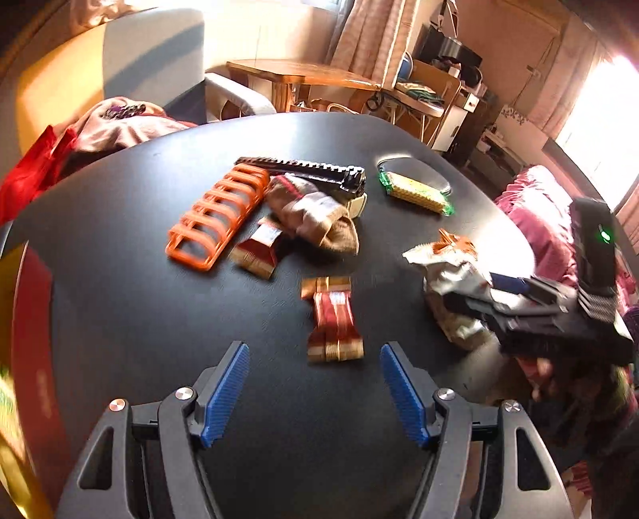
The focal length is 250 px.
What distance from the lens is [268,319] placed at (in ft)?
0.58

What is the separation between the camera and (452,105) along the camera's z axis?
127.6 centimetres

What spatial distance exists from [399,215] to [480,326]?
0.547ft

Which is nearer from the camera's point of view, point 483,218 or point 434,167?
point 483,218

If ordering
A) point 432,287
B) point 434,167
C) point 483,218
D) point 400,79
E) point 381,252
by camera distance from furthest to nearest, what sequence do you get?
point 400,79
point 434,167
point 483,218
point 381,252
point 432,287

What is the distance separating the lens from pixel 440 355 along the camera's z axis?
185 mm

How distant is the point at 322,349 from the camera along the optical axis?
163 millimetres

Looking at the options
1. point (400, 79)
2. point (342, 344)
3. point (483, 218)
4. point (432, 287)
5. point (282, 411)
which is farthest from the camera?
point (400, 79)

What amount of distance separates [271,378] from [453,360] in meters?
0.15

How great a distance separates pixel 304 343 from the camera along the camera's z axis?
0.566 ft

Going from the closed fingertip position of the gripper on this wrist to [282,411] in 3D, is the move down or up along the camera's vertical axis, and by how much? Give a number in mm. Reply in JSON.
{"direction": "down", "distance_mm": 53}

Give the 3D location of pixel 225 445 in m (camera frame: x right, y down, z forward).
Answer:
(-0.056, 0.106, 0.122)

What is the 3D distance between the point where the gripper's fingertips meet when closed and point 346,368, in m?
0.05

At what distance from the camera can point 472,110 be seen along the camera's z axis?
1307mm

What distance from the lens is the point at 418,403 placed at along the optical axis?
0.229 ft

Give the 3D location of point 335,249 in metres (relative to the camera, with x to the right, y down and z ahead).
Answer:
(0.018, -0.025, 0.208)

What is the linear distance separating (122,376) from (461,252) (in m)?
0.29

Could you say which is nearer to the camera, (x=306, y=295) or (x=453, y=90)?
(x=306, y=295)

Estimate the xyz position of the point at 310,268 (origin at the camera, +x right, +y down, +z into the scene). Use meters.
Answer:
(-0.004, -0.008, 0.211)

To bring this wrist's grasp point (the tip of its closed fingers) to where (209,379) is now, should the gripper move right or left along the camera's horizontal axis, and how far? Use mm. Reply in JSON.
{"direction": "left", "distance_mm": 40}

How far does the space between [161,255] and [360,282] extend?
18.0 cm

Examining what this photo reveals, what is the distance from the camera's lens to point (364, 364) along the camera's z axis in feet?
0.56

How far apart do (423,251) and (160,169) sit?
1.072 ft

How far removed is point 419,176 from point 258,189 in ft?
0.94

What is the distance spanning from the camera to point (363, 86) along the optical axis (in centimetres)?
76.4

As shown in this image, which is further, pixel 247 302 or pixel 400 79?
pixel 400 79

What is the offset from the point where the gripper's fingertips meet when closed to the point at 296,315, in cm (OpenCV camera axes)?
(-1.3, -0.7, 5.4)
